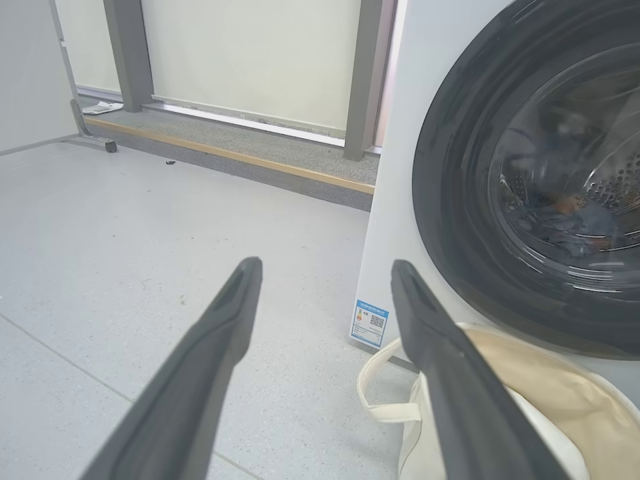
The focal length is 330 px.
A string stretched from the washing machine at (400, 166) to the clothes at (567, 223) would measure 26.0 cm.
From the camera's viewpoint, the closer of the blue label sticker at (370, 323) and the washing machine at (400, 166) is the washing machine.
Looking at the point at (392, 446) and the point at (353, 175), the camera sits closer to the point at (392, 446).
Between the point at (199, 269) and the point at (393, 166), the one more in the foreground is the point at (393, 166).
Measured from the camera, the clothes at (567, 223) is 44.9 cm away.
The real-world distance between the blue label sticker at (370, 323) and the point at (153, 312) is approximately 44.5 cm.
Of the point at (9, 415) and the point at (363, 180), nearest the camera position is the point at (9, 415).
In this image, the depth of the point at (153, 312) is roughly 69.0 cm.
